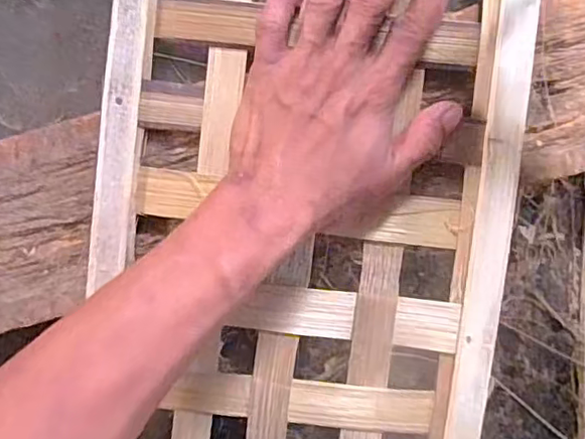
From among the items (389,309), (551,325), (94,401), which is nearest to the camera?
(94,401)

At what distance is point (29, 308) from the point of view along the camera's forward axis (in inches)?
14.36

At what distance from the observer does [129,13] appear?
31.7cm

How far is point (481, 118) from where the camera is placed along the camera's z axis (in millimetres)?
322

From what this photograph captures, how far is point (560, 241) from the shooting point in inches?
15.42

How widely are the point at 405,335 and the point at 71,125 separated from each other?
229 millimetres

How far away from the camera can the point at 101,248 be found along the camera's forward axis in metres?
0.340

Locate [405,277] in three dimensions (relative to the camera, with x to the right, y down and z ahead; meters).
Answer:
(0.077, 0.038, 0.400)

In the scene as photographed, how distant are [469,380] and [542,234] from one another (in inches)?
4.54

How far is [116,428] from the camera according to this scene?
0.266 metres

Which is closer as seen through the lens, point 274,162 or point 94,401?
point 94,401

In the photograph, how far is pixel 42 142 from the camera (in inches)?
13.66

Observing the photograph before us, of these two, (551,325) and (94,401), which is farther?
(551,325)

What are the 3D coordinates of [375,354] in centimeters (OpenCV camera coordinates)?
(4.9, 7.7, 35.0)

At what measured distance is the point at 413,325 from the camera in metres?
0.348

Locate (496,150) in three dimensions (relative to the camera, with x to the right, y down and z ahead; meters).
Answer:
(0.115, -0.039, 0.322)

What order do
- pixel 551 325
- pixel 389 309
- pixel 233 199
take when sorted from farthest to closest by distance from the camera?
1. pixel 551 325
2. pixel 389 309
3. pixel 233 199

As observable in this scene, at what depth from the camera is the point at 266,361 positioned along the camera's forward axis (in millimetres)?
354

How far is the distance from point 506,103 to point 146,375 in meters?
0.232

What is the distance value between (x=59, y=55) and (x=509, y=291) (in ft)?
1.105

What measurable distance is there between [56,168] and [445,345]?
24.9 centimetres

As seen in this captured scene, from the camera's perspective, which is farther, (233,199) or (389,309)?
(389,309)

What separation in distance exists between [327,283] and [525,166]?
0.500ft
